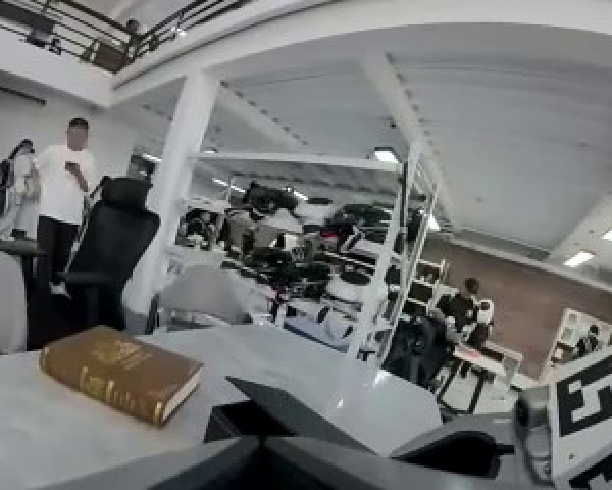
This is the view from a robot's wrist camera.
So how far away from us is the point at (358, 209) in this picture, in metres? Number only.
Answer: 1.82
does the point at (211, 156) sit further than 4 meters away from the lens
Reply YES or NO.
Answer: NO
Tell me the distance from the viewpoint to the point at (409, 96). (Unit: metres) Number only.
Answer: 2.78
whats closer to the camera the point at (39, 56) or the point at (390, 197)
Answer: point at (390, 197)
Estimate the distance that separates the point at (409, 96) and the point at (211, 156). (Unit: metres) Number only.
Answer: 1.88
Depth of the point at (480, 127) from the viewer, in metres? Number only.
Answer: 2.86
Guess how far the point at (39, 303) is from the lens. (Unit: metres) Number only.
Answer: 1.15
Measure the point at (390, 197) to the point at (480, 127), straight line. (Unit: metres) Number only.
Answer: 1.47
